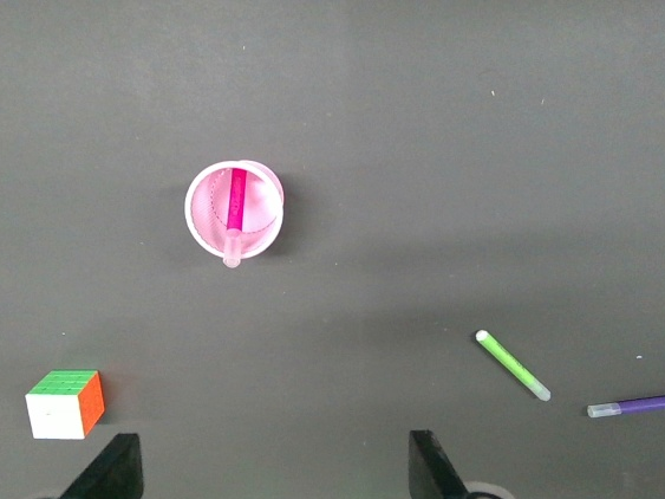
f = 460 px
Q: Up or down from the gripper's aim in the wrist cam: how far to the pink marker seen at (x=233, y=242)? (in inches) Round it.
A: Approximately 3 inches up.
Q: Describe the move, relative to the hand, that would put the fingertips at the pink cup. (in inches) Round it.
A: I'd say 4 inches left, 5 inches up and 13 inches forward.
Q: With 30 inches more along my pointing direction, would I still be short of the pink marker seen at (x=233, y=242)? Answer yes or no.
A: No.
Q: Work out how far left or right the pink marker seen at (x=233, y=242) is from the claw. (in inches) Round it.
A: I'd say 2 inches left.
